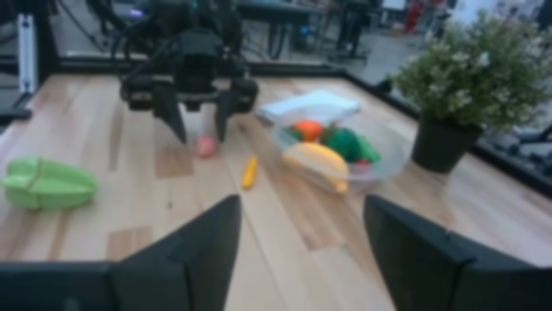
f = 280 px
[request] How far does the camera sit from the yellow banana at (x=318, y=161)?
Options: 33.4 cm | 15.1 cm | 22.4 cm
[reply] 33.4 cm
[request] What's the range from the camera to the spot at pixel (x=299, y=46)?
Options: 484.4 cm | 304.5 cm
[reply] 484.4 cm
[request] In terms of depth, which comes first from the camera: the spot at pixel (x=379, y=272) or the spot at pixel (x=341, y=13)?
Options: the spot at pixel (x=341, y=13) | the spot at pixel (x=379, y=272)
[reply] the spot at pixel (x=379, y=272)
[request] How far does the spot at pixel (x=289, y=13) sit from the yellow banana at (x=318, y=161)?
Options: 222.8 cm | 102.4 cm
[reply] 102.4 cm
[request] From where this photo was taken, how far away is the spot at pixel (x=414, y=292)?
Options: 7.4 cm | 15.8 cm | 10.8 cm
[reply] 7.4 cm
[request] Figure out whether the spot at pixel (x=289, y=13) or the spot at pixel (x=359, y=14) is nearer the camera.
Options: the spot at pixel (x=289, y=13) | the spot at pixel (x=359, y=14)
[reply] the spot at pixel (x=289, y=13)
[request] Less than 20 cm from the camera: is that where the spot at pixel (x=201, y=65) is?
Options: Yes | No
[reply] No
